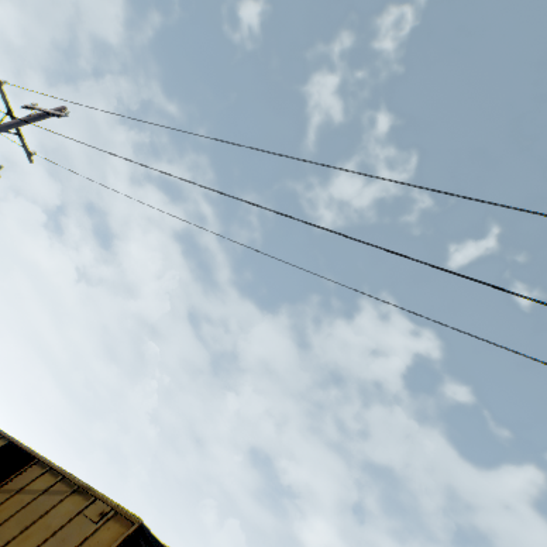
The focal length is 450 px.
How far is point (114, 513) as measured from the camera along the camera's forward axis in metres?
7.56

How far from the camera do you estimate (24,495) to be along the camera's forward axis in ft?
30.7

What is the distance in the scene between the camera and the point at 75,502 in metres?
8.39

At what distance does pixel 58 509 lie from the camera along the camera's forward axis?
8.37 meters

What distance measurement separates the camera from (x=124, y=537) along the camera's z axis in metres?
6.83

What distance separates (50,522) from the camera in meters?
8.07

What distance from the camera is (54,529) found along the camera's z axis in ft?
25.4

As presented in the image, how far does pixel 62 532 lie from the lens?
7.65 m

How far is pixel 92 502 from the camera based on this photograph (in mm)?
8143
